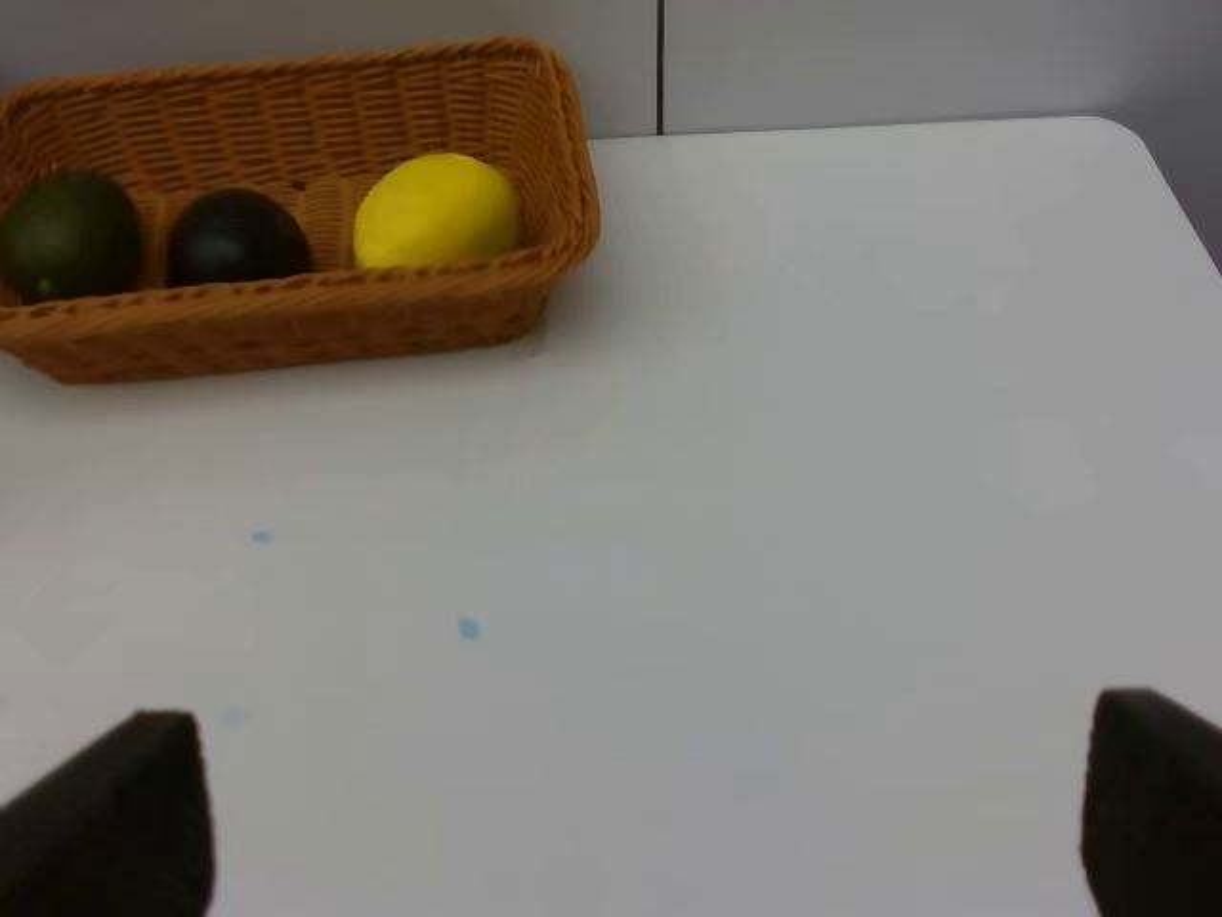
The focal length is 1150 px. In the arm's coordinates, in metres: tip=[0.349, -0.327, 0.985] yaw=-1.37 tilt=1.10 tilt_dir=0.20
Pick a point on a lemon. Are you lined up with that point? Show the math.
Lemon: at (443, 209)
Where the gripper would land if it went straight down: below the image
Error right in the image ≈ -0.078 m
Error up in the image ≈ 0.369 m
Image right, in the arm's axes = (cos(yaw), sin(yaw)) = (cos(-1.37), sin(-1.37)) = (0.199, -0.980)
Image up, in the arm's axes = (-sin(yaw), cos(yaw)) = (0.980, 0.199)
Move = error right × image right + error up × image up = -0.078 × (0.199, -0.980) + 0.369 × (0.980, 0.199) = (0.346, 0.150) m
Target = tip + move = (0.349, -0.327) + (0.346, 0.150) = (0.695, -0.177) m
Length of the move = √(0.346² + 0.150²) = 0.377 m
Lined up (within 0.02 m)? 0.377 ≥ 0.02, so no
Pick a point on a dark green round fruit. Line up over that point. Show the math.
Dark green round fruit: at (235, 237)
Where the gripper would land if it went straight down: below the image
Error right in the image ≈ -0.168 m
Error up in the image ≈ 0.355 m
Image right, in the arm's axes = (cos(yaw), sin(yaw)) = (cos(-1.37), sin(-1.37)) = (0.199, -0.980)
Image up, in the arm's axes = (-sin(yaw), cos(yaw)) = (0.980, 0.199)
Move = error right × image right + error up × image up = -0.168 × (0.199, -0.980) + 0.355 × (0.980, 0.199) = (0.314, 0.235) m
Target = tip + move = (0.349, -0.327) + (0.314, 0.235) = (0.663, -0.092) m
Length of the move = √(0.314² + 0.235²) = 0.392 m
Lined up before moving (within 0.02 m)? 0.392 ≥ 0.02, so no
